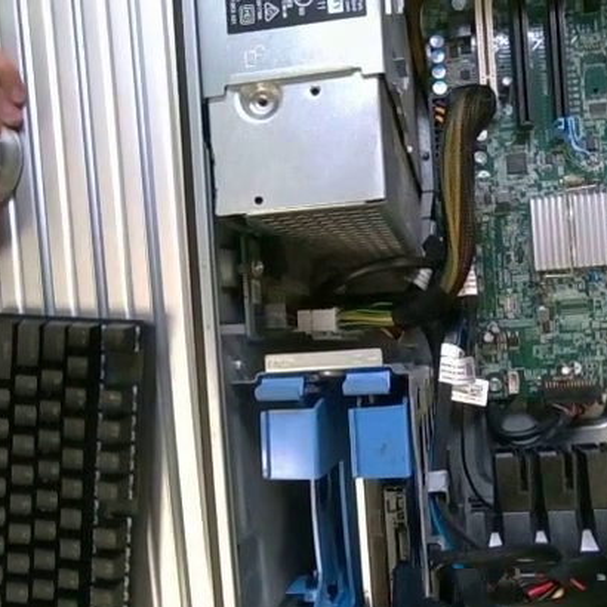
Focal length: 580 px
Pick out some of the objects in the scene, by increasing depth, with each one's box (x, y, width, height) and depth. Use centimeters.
- silver power supply: [198, 0, 224, 262], 20.1 cm
- black cable bundle: [441, 84, 56, 214], 25.6 cm
- black cable bundle: [486, 401, 85, 46], 31.9 cm
- black memory slot: [545, 0, 24, 118], 32.0 cm
- black memory slot: [509, 0, 24, 130], 32.2 cm

